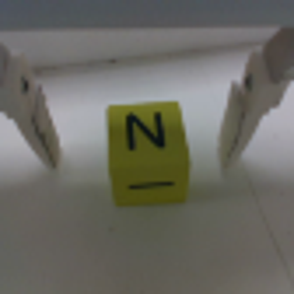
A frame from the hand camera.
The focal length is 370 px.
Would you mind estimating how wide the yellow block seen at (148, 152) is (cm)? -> Roughly 3.1cm.
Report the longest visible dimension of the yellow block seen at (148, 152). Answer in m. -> Roughly 0.044m.
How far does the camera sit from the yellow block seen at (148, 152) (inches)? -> Roughly 5.9in.
